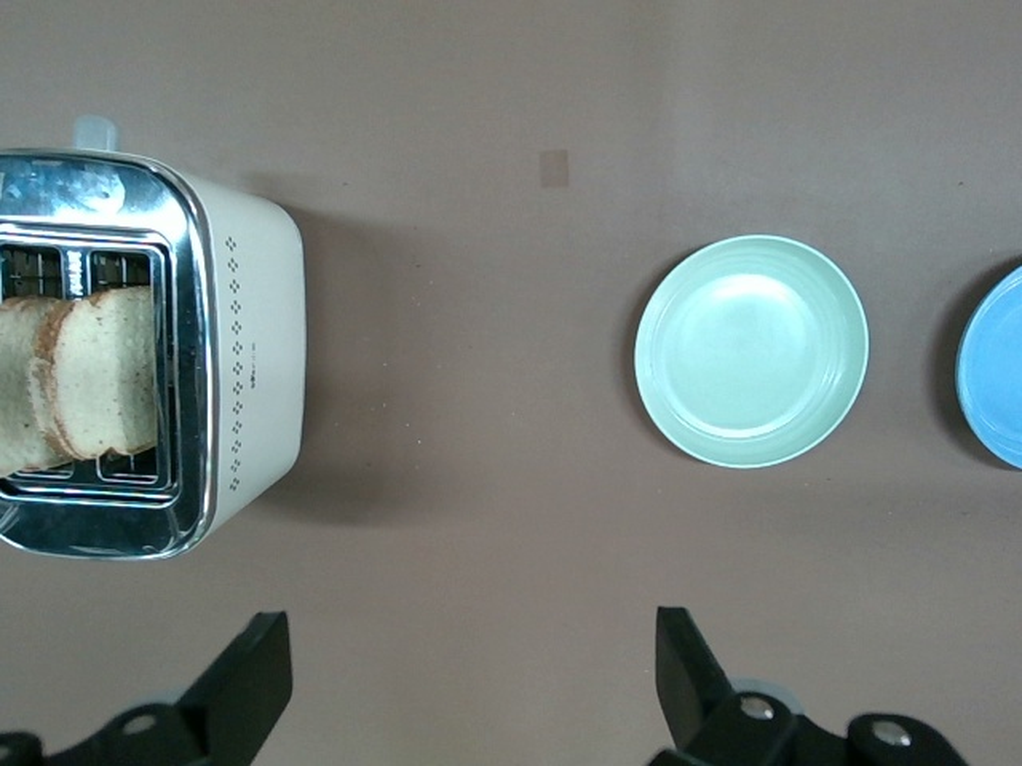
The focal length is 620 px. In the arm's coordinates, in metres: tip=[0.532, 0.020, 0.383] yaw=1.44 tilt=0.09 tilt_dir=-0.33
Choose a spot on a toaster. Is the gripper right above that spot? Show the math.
Toaster: at (93, 222)
Spot straight below the gripper: (512, 384)
Gap right in the image ≈ -0.233 m
Gap up in the image ≈ 0.129 m
Image right, in the arm's axes = (cos(yaw), sin(yaw)) = (cos(1.44), sin(1.44)) = (0.130, 0.991)
Image up, in the arm's axes = (-sin(yaw), cos(yaw)) = (-0.991, 0.130)
Move = gap right · image right + gap up · image up = -0.233 · (0.130, 0.991) + 0.129 · (-0.991, 0.130) = (-0.158, -0.214) m
New position = tip + move = (0.532, 0.020) + (-0.158, -0.214) = (0.374, -0.194) m
Length of the move = √((-0.158)² + (-0.214)²) = 0.266 m
Lined up (within 0.02 m)? 0.266 ≥ 0.02, so no
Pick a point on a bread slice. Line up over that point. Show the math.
Bread slice: at (93, 366)
Spot straight below the gripper: (512, 384)
Gap right in the image ≈ -0.237 m
Gap up in the image ≈ 0.047 m
Image right, in the arm's axes = (cos(yaw), sin(yaw)) = (cos(1.44), sin(1.44)) = (0.130, 0.991)
Image up, in the arm's axes = (-sin(yaw), cos(yaw)) = (-0.991, 0.130)
Move = gap right · image right + gap up · image up = -0.237 · (0.130, 0.991) + 0.047 · (-0.991, 0.130) = (-0.077, -0.229) m
New position = tip + move = (0.532, 0.020) + (-0.077, -0.229) = (0.455, -0.209) m
Length of the move = √((-0.077)² + (-0.229)²) = 0.242 m
Lined up already (within 0.02 m)? 0.242 ≥ 0.02, so no
